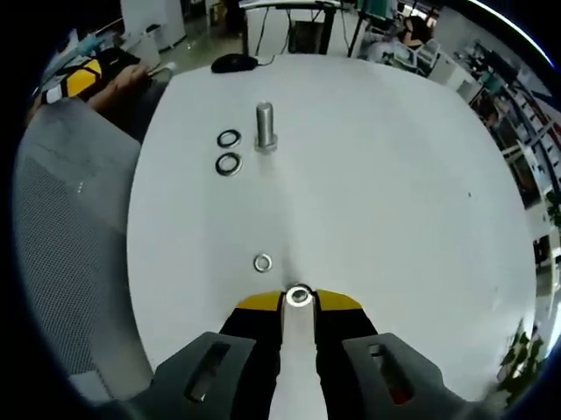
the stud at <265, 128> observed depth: 20.3 cm
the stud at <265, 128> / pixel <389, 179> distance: 18.2 cm
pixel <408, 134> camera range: 28.5 cm
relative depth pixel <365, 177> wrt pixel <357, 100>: -7.1 cm
